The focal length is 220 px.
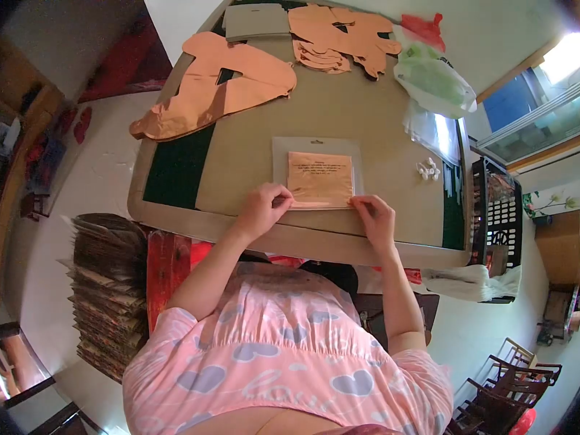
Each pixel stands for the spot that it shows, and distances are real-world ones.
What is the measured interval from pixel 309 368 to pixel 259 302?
0.160 m

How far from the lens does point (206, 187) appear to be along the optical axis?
431 millimetres

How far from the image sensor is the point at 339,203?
1.517ft

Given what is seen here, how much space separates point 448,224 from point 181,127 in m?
0.724

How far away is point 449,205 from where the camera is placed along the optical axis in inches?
19.86

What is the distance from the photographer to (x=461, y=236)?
0.497m

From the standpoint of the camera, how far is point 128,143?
107.2 centimetres

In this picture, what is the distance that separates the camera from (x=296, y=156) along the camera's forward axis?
1.481 ft

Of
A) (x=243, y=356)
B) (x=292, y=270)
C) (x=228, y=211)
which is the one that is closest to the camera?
(x=243, y=356)

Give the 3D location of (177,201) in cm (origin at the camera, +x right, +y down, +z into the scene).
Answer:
(-23.6, -3.3, 42.6)

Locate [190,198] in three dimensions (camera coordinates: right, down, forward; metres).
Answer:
(-0.206, -0.039, 0.428)

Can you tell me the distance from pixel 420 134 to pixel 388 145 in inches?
5.09

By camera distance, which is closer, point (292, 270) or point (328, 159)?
point (328, 159)

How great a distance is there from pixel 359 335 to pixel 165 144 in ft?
1.775

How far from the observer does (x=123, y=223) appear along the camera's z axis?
0.387 meters

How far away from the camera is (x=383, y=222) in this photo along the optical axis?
390 millimetres

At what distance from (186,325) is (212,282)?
93 mm

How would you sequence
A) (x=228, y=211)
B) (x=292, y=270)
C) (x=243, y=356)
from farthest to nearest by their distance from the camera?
(x=292, y=270) > (x=228, y=211) > (x=243, y=356)

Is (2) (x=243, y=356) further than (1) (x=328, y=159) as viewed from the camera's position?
No

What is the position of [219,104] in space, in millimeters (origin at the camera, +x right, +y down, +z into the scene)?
(-165, -262, 454)

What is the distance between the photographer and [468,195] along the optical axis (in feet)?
1.674

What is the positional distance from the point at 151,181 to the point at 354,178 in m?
0.453
